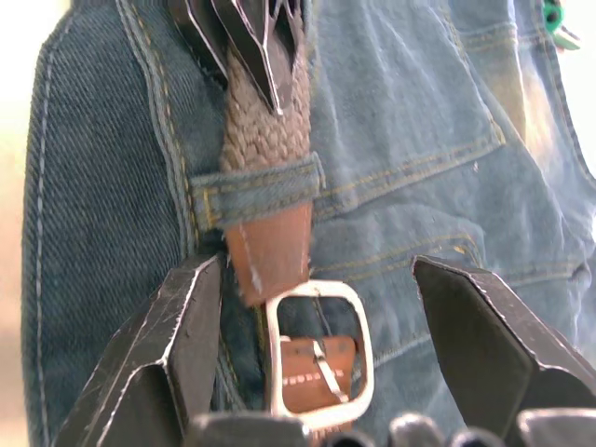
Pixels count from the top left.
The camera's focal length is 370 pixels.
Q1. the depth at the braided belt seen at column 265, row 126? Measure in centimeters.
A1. About 10.5 centimeters.

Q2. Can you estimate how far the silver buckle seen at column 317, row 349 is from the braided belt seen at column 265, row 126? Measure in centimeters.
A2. About 7.1 centimeters.

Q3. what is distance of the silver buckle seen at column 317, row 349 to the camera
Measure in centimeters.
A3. About 11.6 centimeters.

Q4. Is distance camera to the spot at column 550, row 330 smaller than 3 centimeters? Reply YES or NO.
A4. NO.

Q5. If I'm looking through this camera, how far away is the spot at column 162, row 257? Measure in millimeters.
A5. About 99 millimeters.

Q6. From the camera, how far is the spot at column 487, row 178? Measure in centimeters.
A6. About 23.0 centimeters.

